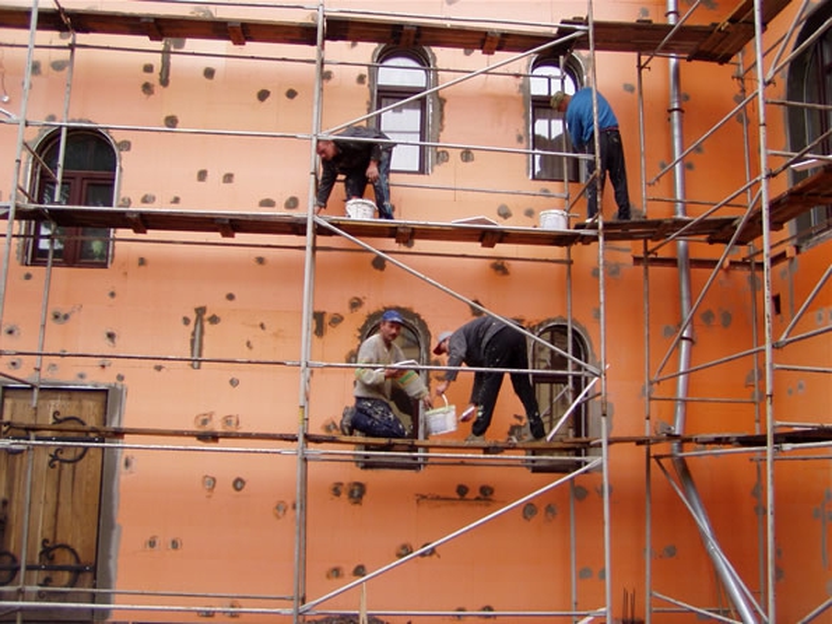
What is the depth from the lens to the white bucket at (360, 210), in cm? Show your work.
Edges: (345, 209), (376, 209)
Real size across the view ~ 30.2 cm
Size in pixels = 376 - 345 = 31 px
Focal length ~ 880 px
Distance from the camera = focal length * real size / size in pixels = 880 * 30.2 / 31 = 857.3 cm
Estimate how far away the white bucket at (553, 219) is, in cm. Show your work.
Edges: (538, 219), (568, 219)
Real size across the view ~ 28.9 cm
Size in pixels = 568 - 538 = 30 px
Distance from the camera = focal length * real size / size in pixels = 880 * 28.9 / 30 = 847.7 cm
